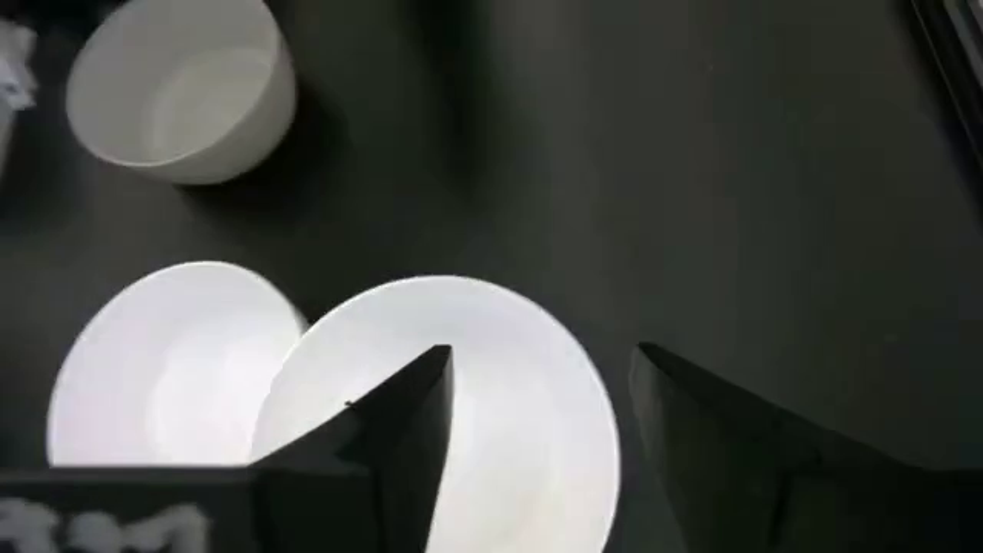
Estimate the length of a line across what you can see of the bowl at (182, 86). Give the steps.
True size ≈ 16.6 cm
Opposite edges: (68, 92), (295, 92)
Apparent size = 295 - 68 = 227 px
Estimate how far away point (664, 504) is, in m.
0.296
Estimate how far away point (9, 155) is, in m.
0.449
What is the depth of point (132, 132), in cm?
39.7
